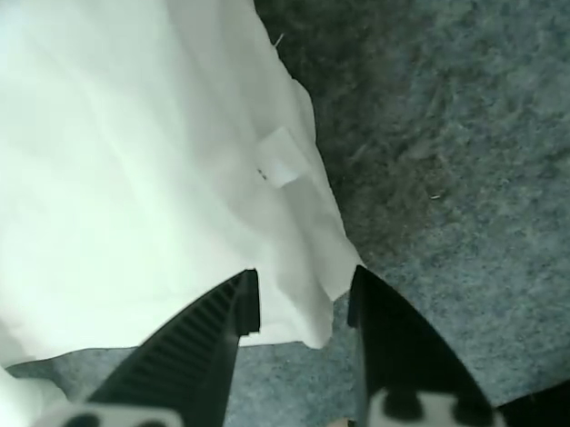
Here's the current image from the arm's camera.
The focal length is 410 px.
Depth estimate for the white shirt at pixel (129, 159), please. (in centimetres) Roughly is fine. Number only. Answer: 16
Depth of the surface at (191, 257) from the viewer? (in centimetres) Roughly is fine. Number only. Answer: 18
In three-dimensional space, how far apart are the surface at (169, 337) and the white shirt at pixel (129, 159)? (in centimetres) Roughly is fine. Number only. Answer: 8
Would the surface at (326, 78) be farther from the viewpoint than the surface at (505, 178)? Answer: No
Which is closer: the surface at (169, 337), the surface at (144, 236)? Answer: surface at (169, 337)
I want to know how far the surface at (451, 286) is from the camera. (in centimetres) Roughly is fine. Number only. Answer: 20
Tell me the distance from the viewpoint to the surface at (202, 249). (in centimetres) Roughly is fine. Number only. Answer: 17
